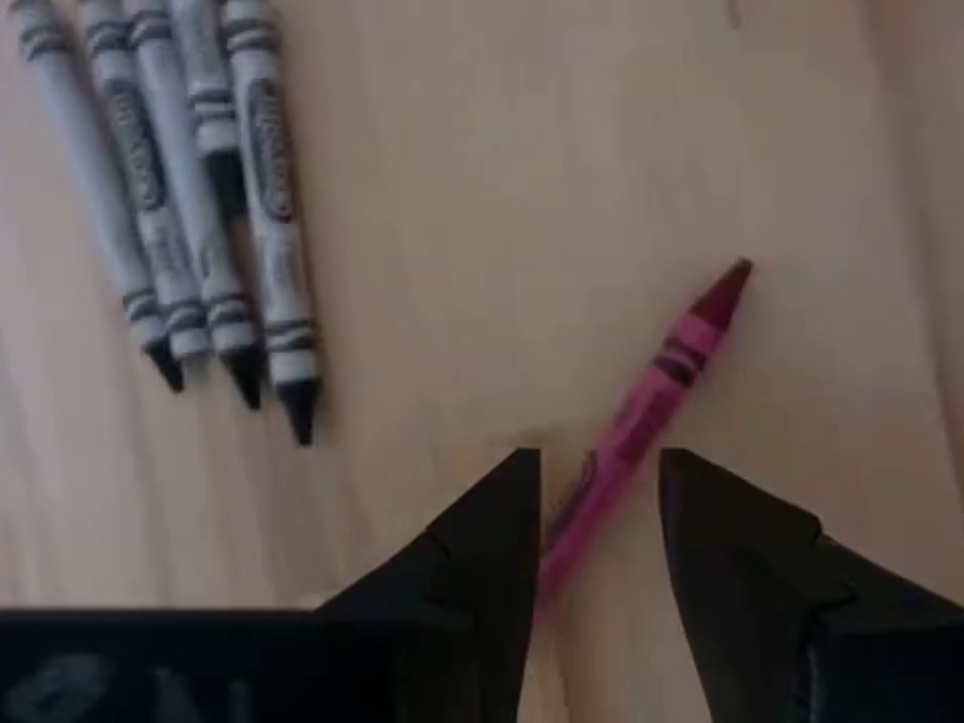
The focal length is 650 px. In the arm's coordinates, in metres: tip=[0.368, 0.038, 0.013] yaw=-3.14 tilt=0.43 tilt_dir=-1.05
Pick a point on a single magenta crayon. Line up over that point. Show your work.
Single magenta crayon: pixel (634, 417)
Spot straight below the gripper: (621, 472)
Error right in the image ≈ 0.002 m
Error up in the image ≈ 0.010 m
Image right, in the arm's axes = (cos(yaw), sin(yaw)) = (cos(-3.14), sin(-3.14)) = (-1.000, -0.002)
Image up, in the arm's axes = (-sin(yaw), cos(yaw)) = (0.002, -1.000)
Move = error right × image right + error up × image up = 0.002 × (-1.000, -0.002) + 0.010 × (0.002, -1.000) = (-0.002, -0.010) m
Goal = tip + move = (0.368, 0.038) + (-0.002, -0.010) = (0.366, 0.028) m
Distance to move = √((-0.002)² + (-0.010)²) = 0.010 m
Lined up before the move (within 0.02 m)? 0.010 < 0.02, so yes
